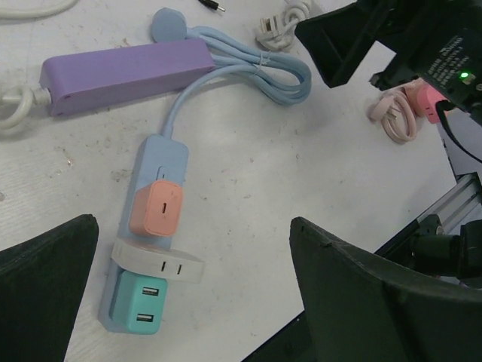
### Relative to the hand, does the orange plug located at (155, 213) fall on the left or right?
left

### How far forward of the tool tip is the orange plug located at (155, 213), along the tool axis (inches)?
2.3

